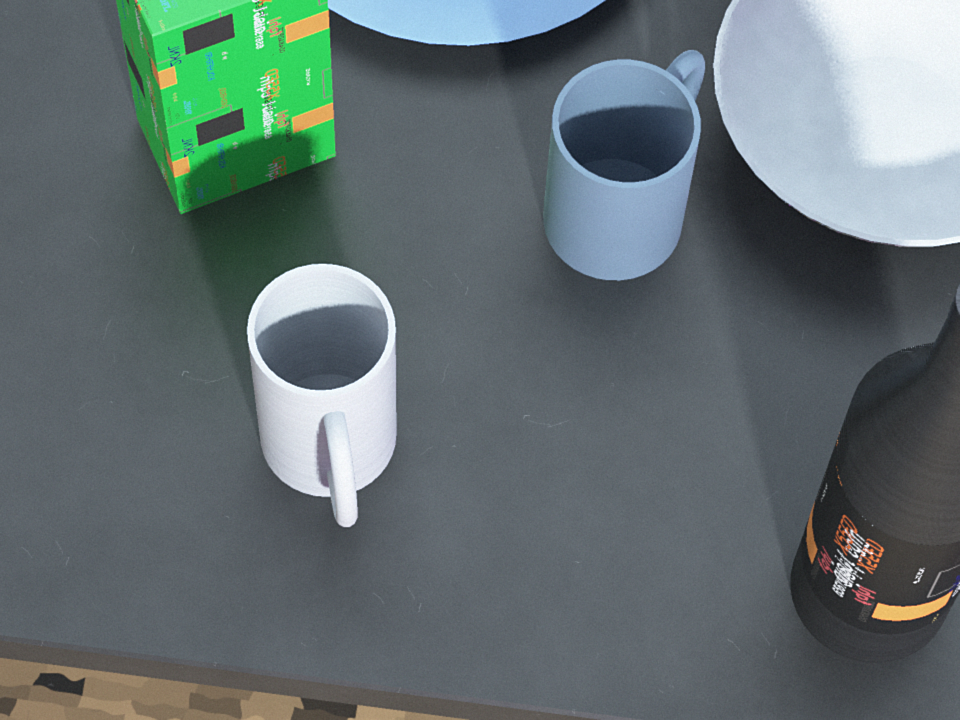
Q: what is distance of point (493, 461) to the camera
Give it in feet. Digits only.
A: 4.2
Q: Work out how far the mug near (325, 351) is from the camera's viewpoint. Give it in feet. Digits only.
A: 4.2
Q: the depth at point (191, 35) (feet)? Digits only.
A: 4.0
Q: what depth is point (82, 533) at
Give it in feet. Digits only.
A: 4.2
